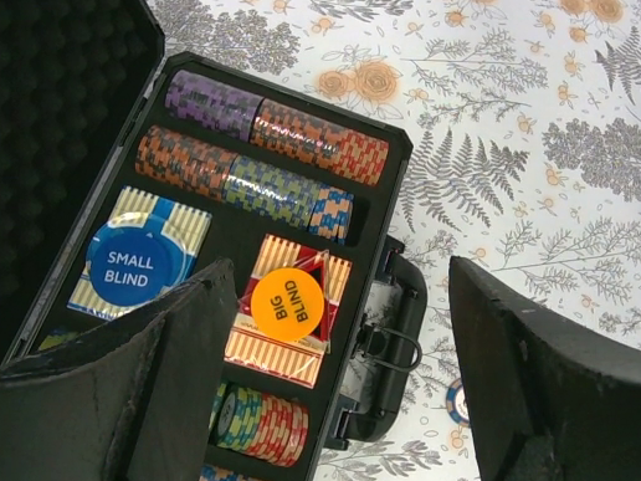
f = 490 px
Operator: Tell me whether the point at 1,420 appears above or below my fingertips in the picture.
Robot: Below
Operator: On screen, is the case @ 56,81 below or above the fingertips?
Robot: Above
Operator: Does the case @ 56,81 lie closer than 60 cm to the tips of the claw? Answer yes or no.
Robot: Yes
